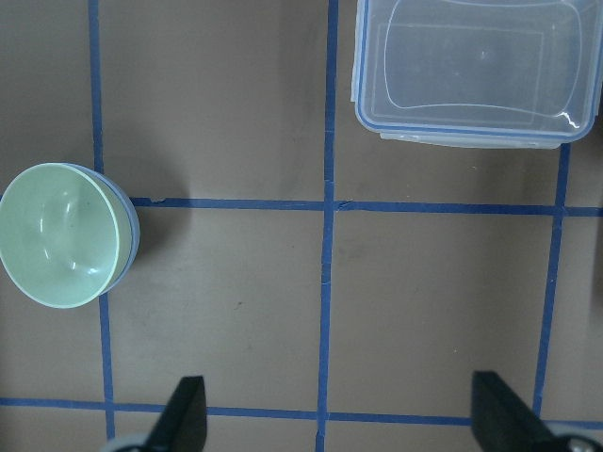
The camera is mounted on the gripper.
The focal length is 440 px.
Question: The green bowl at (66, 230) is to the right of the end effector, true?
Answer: No

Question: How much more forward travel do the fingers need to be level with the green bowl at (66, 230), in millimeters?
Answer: 313 millimeters

